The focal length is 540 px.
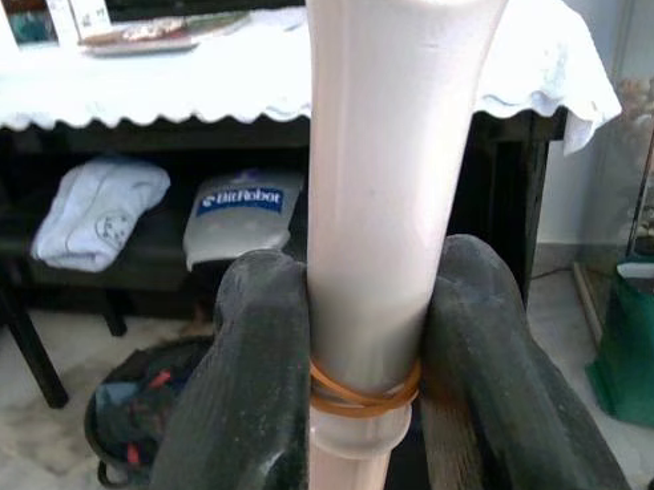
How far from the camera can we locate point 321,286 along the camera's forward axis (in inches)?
3.32

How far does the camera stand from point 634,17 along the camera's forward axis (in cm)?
114.1

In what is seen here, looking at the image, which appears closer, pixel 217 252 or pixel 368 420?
pixel 368 420

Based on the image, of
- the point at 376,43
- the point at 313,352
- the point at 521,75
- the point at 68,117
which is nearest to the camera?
the point at 376,43

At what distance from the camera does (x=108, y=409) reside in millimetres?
842

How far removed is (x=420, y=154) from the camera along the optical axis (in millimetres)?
70

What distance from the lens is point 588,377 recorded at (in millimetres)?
1155

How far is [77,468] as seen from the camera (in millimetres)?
1072

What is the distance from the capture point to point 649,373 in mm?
962

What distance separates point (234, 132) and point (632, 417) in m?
0.895

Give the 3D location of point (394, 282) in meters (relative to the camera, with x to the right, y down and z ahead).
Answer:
(0.010, 0.005, 0.080)

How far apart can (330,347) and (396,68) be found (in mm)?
45

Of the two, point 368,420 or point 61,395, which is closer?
point 368,420

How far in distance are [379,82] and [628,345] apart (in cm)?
110.8

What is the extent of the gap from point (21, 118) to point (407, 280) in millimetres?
958

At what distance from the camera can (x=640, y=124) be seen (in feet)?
3.483

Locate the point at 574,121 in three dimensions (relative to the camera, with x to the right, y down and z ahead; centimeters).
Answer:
(30.4, -15.2, 66.8)

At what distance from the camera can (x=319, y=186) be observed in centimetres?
7.9

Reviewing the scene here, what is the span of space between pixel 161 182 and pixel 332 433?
936 millimetres

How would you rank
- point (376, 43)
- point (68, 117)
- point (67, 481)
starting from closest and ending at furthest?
point (376, 43) → point (68, 117) → point (67, 481)

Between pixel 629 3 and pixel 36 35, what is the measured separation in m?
1.197

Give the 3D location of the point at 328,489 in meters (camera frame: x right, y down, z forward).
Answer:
(0.000, 0.051, 0.114)

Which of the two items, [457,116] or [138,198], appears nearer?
[457,116]
